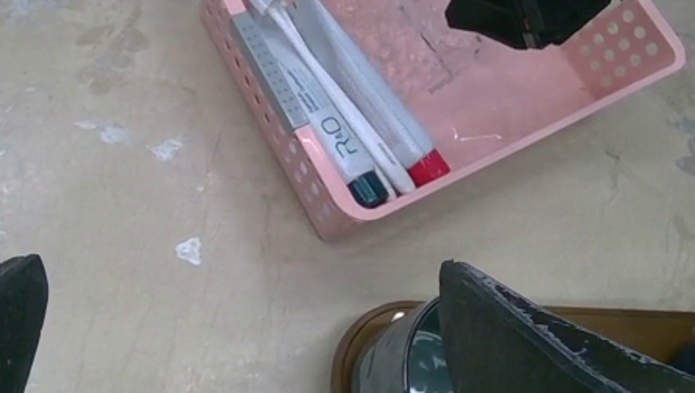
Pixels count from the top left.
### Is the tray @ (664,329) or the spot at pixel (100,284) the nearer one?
The spot at pixel (100,284)

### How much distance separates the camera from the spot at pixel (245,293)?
420 mm

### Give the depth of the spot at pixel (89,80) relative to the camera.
430 mm

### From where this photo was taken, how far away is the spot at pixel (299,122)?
379 mm

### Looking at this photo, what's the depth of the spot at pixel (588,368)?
90 mm

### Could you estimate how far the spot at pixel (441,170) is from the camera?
466 mm

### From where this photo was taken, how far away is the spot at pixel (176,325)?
400 mm

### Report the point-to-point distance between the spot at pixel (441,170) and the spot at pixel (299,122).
128 mm

